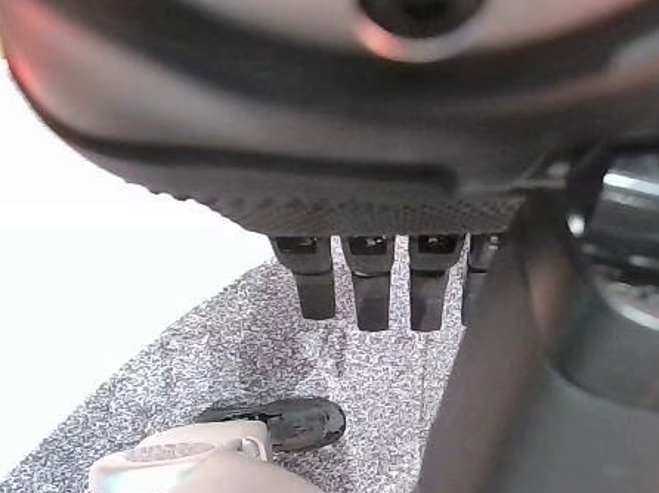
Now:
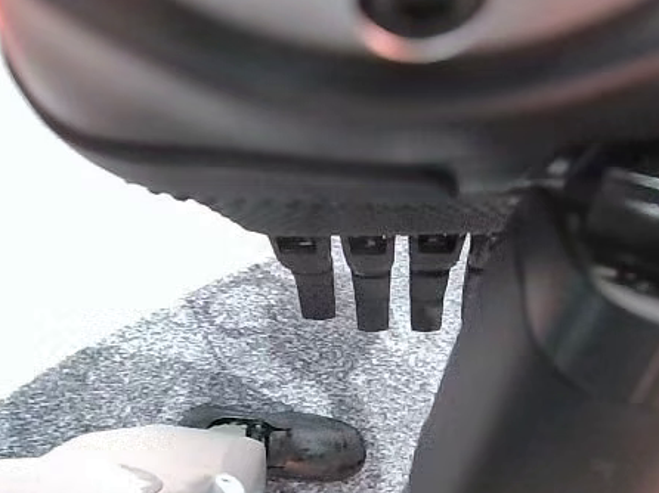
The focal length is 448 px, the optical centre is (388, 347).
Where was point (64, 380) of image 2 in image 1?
[92, 412]
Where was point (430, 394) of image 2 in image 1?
[388, 363]
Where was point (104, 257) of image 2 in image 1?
[97, 307]
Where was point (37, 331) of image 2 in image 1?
[59, 378]
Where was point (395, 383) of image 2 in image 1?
[358, 360]
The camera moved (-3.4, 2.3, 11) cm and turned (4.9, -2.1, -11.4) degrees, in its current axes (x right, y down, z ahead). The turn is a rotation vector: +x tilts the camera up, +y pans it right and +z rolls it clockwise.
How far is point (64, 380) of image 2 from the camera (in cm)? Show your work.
Same point in image 1: (92, 412)
Lens distortion: small
With the camera's turn undone = (92, 412) rotated by (-4.9, 2.1, 11.4) degrees = (101, 392)
Disparity in x = 101 - 64 = 37 px
Pixels from centre = 101 - 388 = -287 px
Depth = (focal length × move right - pixels from centre × move ahead) / disparity = (448 × (-3.4) - (-287) × 11) / 37 = (-1523.2 - (-3157)) / 37 = 1633.8 / 37 = 44.2 cm
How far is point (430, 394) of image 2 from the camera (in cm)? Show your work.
Same point in image 1: (388, 363)
Lens distortion: small
With the camera's turn undone = (388, 363) rotated by (-4.9, 2.1, 11.4) degrees = (397, 403)
Disparity in x = 397 - 430 = -33 px
Pixels from centre = 397 - 388 = 9 px
Depth = (focal length × move right - pixels from centre × move ahead) / disparity = (448 × (-3.4) - 9 × 11) / (-33) = (-1523.2 - 99) / (-33) = -1622.2 / (-33) = 49.2 cm
